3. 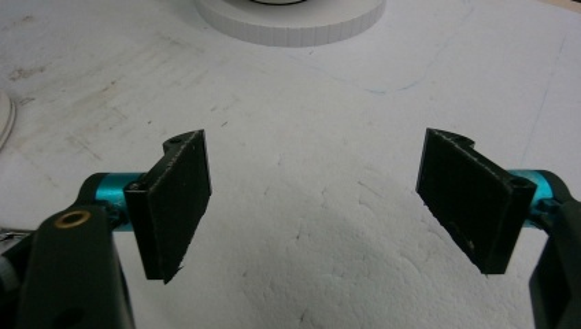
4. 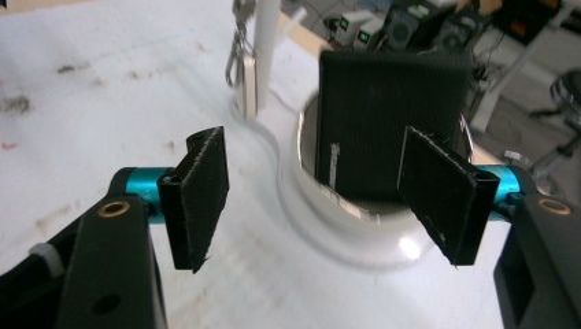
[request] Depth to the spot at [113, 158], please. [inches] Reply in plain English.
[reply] Looks like 10.8 inches.
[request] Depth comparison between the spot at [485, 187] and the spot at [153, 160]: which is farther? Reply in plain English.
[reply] Farther: the spot at [153, 160]
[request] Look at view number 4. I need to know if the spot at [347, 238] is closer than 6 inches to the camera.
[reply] No.
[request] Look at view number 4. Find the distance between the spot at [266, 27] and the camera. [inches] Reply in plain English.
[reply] 10.2 inches.
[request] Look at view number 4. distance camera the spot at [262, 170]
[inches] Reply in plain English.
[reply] The spot at [262, 170] sits about 11.6 inches away.
